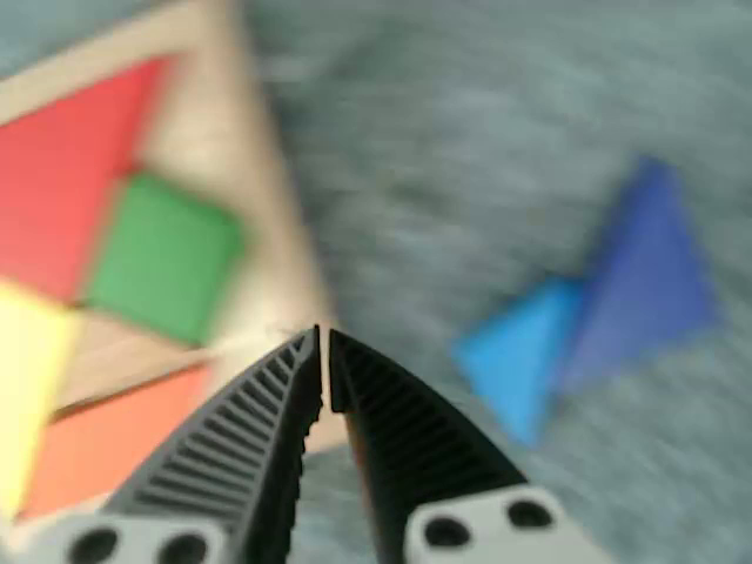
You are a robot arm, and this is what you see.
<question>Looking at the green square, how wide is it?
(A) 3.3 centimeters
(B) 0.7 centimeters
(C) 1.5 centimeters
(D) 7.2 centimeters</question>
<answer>A</answer>
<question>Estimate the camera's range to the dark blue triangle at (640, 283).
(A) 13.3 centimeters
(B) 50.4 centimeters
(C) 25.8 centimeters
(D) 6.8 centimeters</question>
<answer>A</answer>
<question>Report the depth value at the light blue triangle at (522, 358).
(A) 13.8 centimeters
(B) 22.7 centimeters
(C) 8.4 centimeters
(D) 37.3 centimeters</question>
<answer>A</answer>
